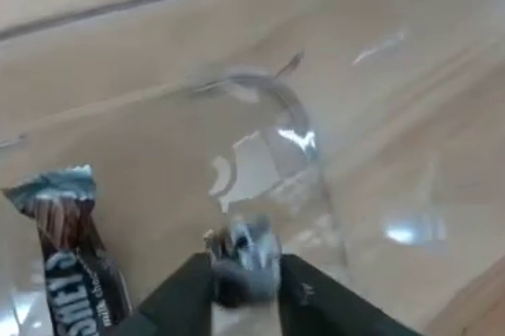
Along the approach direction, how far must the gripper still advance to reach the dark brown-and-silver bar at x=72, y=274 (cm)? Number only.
3.2

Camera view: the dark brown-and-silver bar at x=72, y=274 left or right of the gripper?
left

